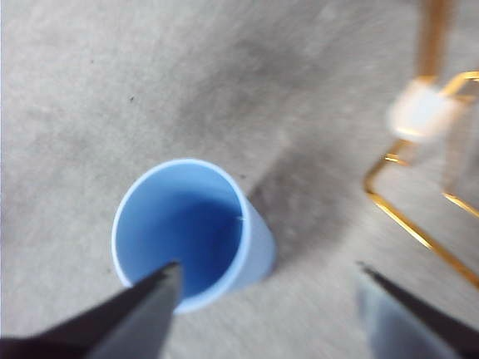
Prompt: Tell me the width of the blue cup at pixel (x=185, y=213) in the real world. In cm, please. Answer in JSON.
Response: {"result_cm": 8.3}

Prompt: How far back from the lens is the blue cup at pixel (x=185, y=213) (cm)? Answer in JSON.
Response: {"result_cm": 26.6}

